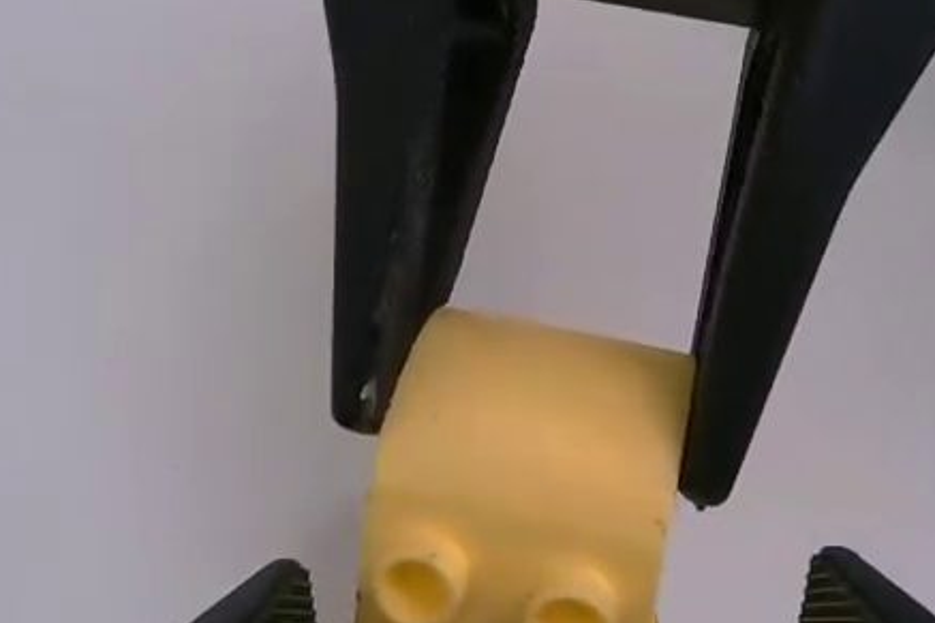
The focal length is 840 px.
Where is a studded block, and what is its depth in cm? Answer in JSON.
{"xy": [518, 517], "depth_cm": 8.2}
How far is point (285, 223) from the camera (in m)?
0.254
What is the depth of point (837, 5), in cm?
7.1
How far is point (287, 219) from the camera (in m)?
0.255
